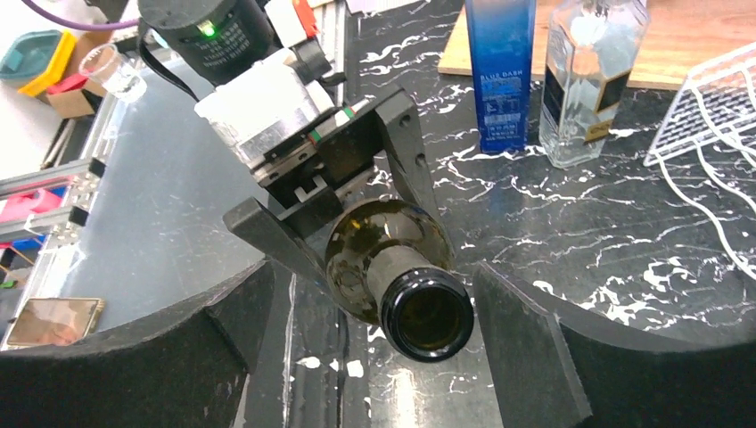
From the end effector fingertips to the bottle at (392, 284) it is 2.8 centimetres.
